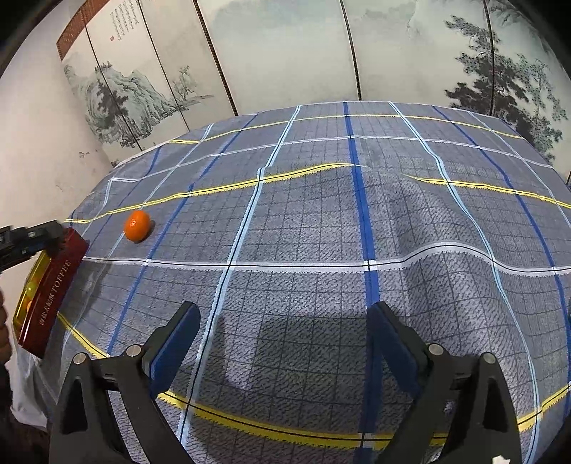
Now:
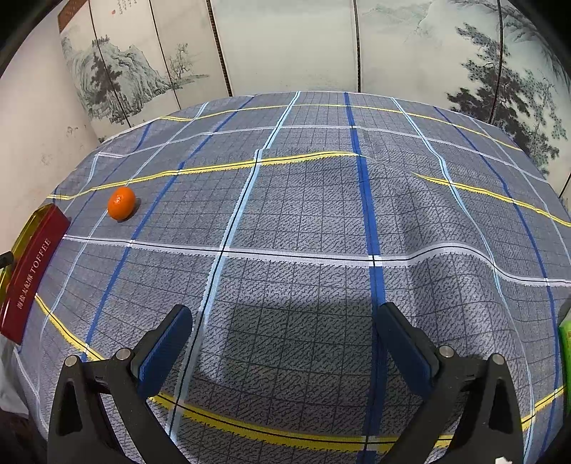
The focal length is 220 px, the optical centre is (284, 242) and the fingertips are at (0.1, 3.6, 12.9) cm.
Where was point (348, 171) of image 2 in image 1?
[344, 181]
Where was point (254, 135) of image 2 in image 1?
[258, 154]
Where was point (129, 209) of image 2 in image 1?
[144, 231]
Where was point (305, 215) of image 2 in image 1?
[305, 227]
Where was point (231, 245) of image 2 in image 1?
[237, 259]
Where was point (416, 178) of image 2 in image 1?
[410, 182]
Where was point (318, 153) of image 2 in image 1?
[316, 166]
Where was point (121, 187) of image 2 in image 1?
[136, 211]
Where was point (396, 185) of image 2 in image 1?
[390, 190]
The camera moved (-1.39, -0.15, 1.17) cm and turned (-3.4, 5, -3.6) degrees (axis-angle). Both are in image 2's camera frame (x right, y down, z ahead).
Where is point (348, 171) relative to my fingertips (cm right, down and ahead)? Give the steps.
Same point in image 1: (344, 181)
Lens distortion: small
With the camera's turn undone = (344, 181) rotated by (3.4, -5, 3.6) degrees = (329, 171)
Shift in x = 329 - 348 = -19 px
Pixels from centre = 329 - 284 = 45 px
Depth = (focal length * move right - pixels from centre * move ahead) / shift = (220 * (-1.39) - 45 * 1.17) / (-19) = (-305.8 - 52.65) / (-19) = -358.45 / (-19) = 18.9 cm
Right of the camera ≈ 5.9 cm
Down from the camera ≈ -6.5 cm
Offset = (right, down, depth) - fingertips = (5.9, -6.5, 18.9) - (0.1, 3.6, 12.9) = (5.8, -10.1, 6.0) cm
Is that point where the fingertips would close? no
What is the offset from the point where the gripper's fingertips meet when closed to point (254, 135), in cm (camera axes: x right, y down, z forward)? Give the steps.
Same point in image 1: (258, 154)
Lens distortion: too large to triangulate
Depth by eye ≈ 26.8 cm
Right of the camera ≈ -4.0 cm
Down from the camera ≈ -14.2 cm
Offset = (right, down, depth) - fingertips = (-4.0, -14.2, 26.8) - (0.1, 3.6, 12.9) = (-4.1, -17.8, 13.9) cm
Is that point where the fingertips would close? no
